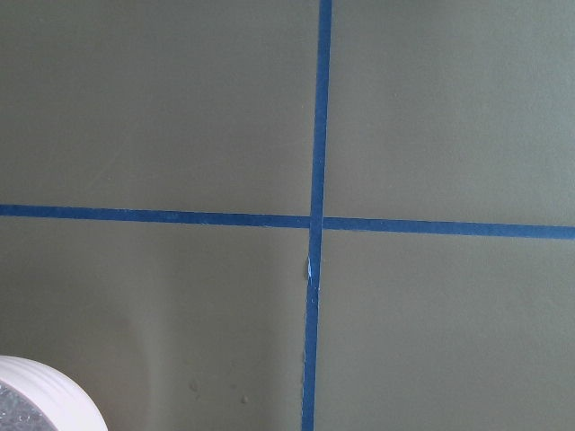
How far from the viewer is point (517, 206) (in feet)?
1.08

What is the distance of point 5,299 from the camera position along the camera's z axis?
0.36 meters

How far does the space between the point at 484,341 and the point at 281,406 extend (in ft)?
0.57

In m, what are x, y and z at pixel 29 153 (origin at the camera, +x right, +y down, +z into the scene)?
(-0.225, -0.052, 0.360)

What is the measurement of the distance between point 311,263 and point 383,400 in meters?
0.13

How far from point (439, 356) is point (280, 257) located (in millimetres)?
151

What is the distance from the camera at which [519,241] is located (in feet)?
1.08

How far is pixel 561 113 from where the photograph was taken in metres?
0.33

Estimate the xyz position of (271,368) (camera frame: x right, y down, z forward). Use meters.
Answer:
(-0.014, 0.128, 0.344)

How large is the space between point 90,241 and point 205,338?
12.9cm

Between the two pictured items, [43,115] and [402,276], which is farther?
[43,115]

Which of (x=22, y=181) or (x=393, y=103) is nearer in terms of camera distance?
(x=393, y=103)

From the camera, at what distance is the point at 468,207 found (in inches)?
13.10

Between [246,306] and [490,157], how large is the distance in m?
0.23

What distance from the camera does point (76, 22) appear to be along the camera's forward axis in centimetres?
35.6

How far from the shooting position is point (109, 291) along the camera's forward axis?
0.35 m

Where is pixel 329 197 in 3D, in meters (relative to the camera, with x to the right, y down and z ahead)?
(0.033, -0.014, 0.341)

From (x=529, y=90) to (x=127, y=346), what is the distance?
0.39 metres

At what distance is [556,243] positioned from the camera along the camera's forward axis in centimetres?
32.8

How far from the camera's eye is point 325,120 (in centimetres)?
34.1

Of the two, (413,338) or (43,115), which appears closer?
(413,338)
